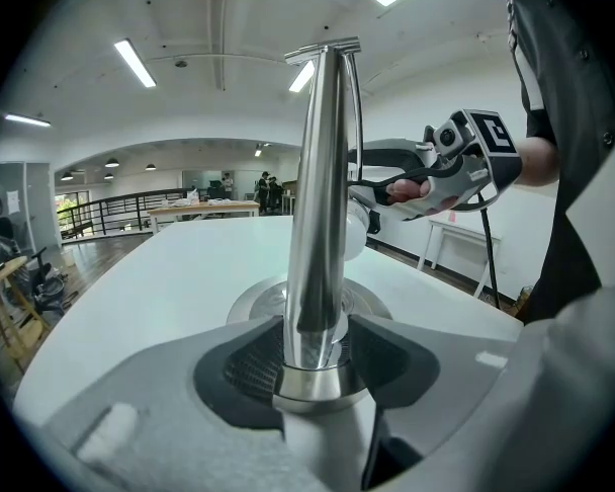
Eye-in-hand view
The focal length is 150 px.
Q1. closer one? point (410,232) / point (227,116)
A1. Point (410,232).

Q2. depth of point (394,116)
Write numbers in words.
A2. One hundred eighty-three centimetres.

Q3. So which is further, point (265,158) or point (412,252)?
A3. Point (265,158).

